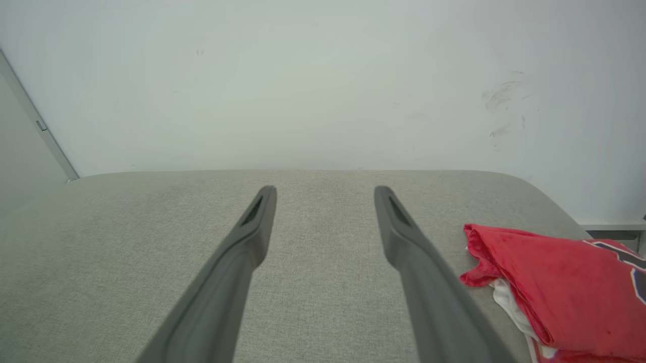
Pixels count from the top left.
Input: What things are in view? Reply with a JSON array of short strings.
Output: ["gripper fingers", "red cloth", "white cloth", "grey surface", "white wall"]
Input: For the log: distance between point [99, 165] and the point at [560, 287]? Give it in cm. Reply in plain English.
Output: Straight-line distance, point [99, 165] to the point at [560, 287]: 120.9 cm.
Input: At what distance from the camera does point [132, 96] appear? Give it in cm. Reply in plain English.
Output: Along the camera's viewing axis, point [132, 96] is 69.5 cm out.
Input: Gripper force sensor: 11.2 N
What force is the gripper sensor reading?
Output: 11.2 N
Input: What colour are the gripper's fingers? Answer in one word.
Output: Grey
Input: How far from the camera would you say the point at [560, 287] is? Give it in cm. Reply in plain English.
Output: The camera is separated from the point at [560, 287] by 22.1 cm.
Input: Is it point [99, 165] or point [271, 146] that's closer to the camera? Reply in plain English.
Output: Between point [99, 165] and point [271, 146], the one more in the foreground is point [271, 146].
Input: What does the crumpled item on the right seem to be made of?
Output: It seems to be made of fabric.
